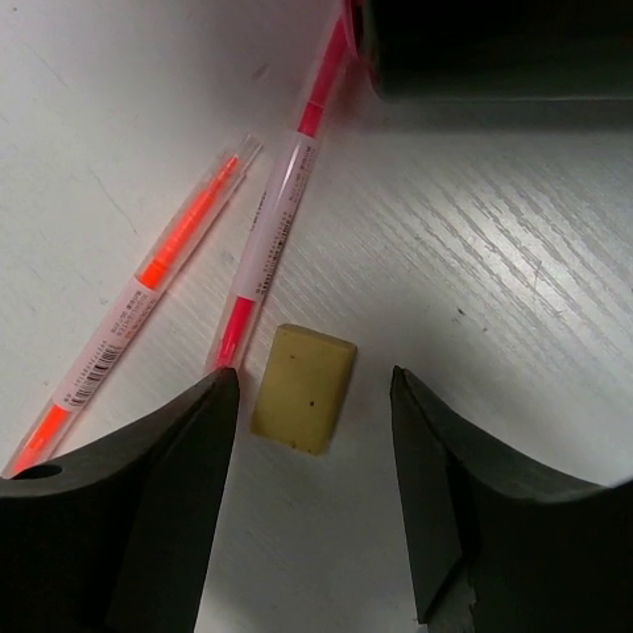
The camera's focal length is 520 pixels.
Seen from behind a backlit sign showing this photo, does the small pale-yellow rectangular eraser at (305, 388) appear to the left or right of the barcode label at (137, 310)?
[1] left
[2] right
[1]
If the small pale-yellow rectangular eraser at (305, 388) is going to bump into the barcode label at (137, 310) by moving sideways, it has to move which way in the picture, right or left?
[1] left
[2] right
[1]
